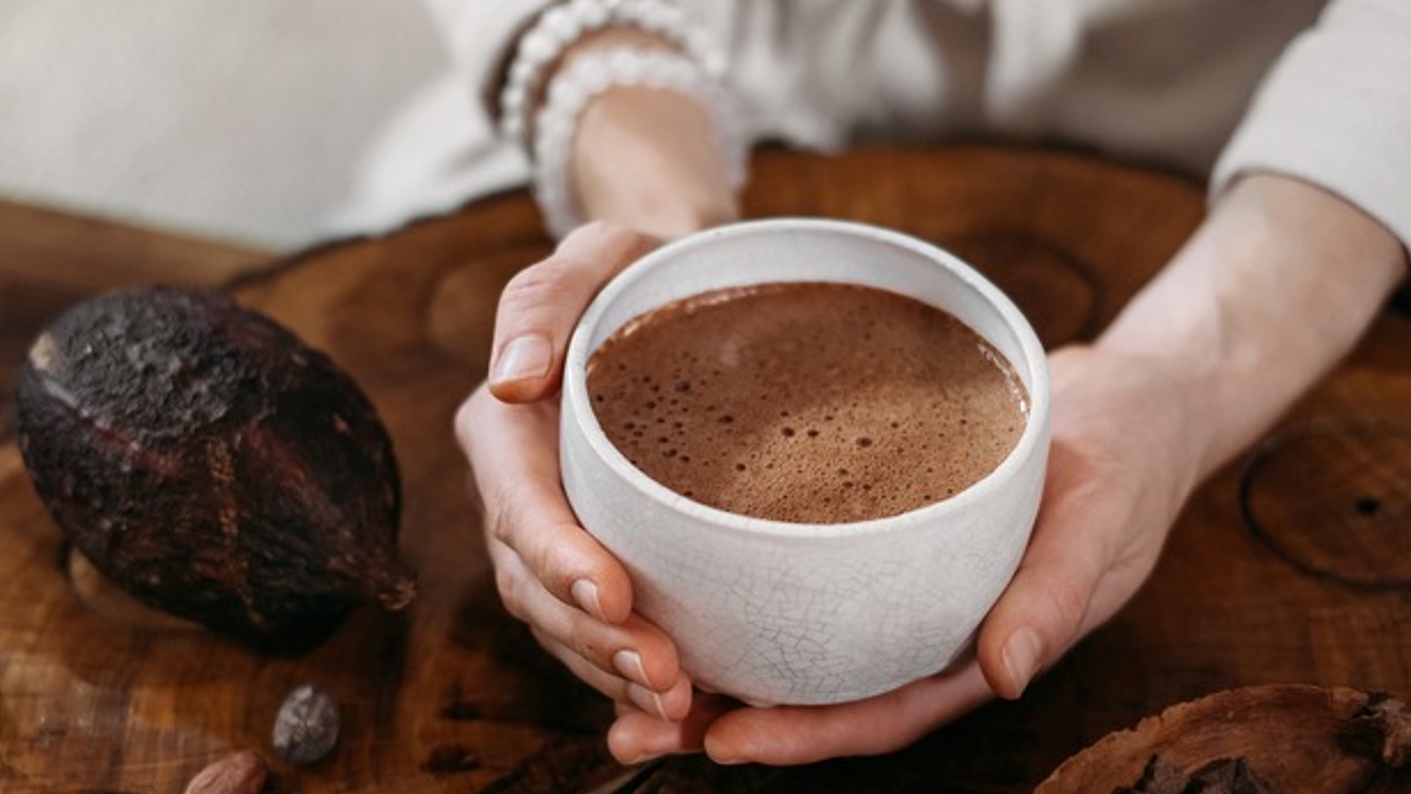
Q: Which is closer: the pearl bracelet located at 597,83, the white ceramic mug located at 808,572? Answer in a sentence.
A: Between the pearl bracelet located at 597,83 and the white ceramic mug located at 808,572, the lens is nearest to the white ceramic mug.
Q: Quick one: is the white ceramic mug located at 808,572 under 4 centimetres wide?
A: nope
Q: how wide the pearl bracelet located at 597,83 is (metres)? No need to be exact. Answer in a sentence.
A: The pearl bracelet located at 597,83 is roughly 0.06 metres across.
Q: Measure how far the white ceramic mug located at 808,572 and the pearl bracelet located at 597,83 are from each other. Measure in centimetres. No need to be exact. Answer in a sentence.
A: Measured point to point, the white ceramic mug located at 808,572 and the pearl bracelet located at 597,83 are 25 centimetres apart.
